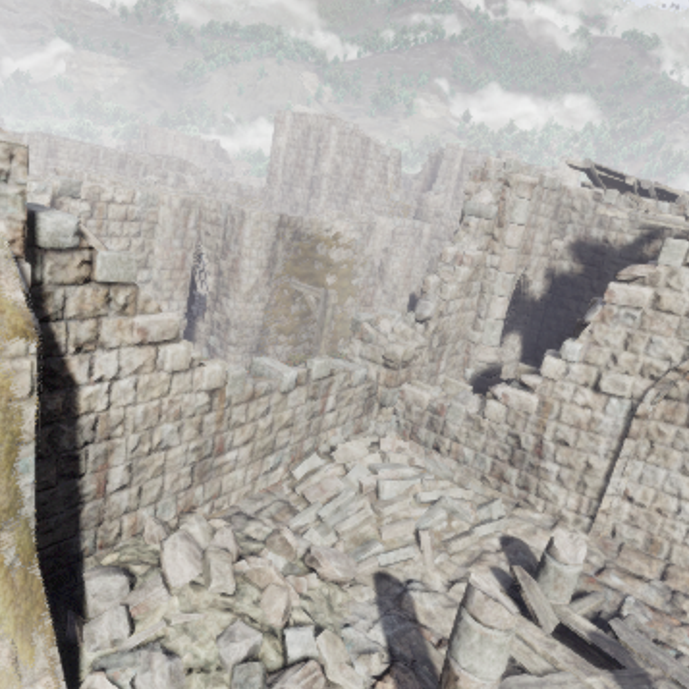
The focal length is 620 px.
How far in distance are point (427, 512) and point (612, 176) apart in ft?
52.6

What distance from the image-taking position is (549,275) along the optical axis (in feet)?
70.2

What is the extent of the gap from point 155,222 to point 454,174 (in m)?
34.9

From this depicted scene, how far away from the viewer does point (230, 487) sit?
10.6 m

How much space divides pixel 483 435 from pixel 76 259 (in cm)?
898

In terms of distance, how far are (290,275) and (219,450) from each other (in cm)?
1497

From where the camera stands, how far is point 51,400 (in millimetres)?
7131

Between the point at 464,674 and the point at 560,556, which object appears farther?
the point at 560,556

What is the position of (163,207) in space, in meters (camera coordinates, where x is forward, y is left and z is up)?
(18.68, 5.51, 4.17)

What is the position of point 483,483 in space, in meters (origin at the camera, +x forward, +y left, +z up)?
(13.16, -2.95, -2.94)

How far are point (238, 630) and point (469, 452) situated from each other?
7362 mm

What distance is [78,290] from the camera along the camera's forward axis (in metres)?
7.01

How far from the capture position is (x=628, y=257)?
20231 millimetres

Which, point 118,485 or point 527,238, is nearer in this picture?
point 118,485

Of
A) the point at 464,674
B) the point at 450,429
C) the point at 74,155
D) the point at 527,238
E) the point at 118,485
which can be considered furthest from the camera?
the point at 74,155

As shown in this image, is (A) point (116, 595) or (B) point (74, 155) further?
(B) point (74, 155)

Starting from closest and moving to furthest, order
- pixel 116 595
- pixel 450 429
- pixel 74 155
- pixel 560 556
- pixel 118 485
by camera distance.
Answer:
pixel 116 595 → pixel 118 485 → pixel 560 556 → pixel 450 429 → pixel 74 155

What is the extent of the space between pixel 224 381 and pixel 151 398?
141 cm

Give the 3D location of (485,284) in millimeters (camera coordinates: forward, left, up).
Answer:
(16911, -3857, 1652)

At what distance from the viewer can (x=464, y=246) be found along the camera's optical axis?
1613 centimetres

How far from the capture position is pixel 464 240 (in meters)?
16.2

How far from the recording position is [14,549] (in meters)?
5.91

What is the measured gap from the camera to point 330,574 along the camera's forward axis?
8838 millimetres
